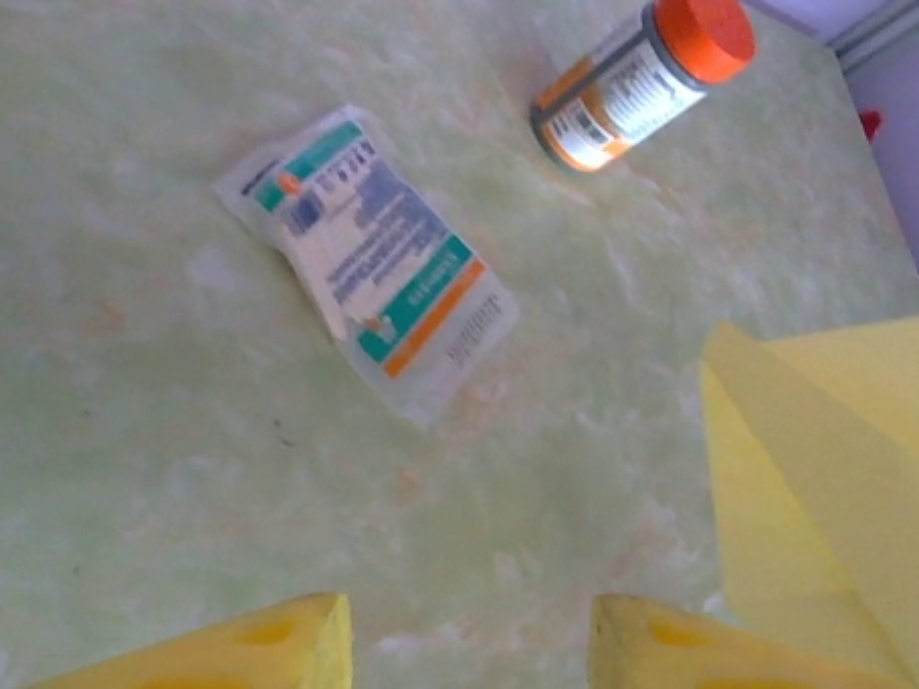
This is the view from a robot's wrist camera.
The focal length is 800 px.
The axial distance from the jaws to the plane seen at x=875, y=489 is 14 centimetres.
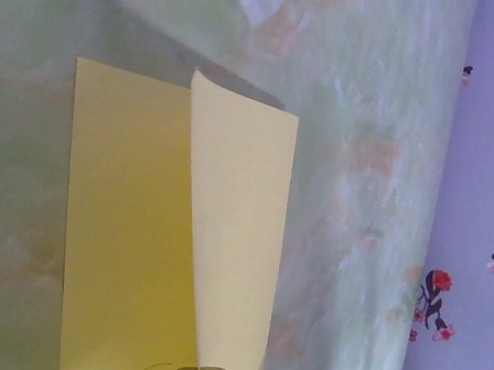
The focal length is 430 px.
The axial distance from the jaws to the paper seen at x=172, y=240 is 4 centimetres.
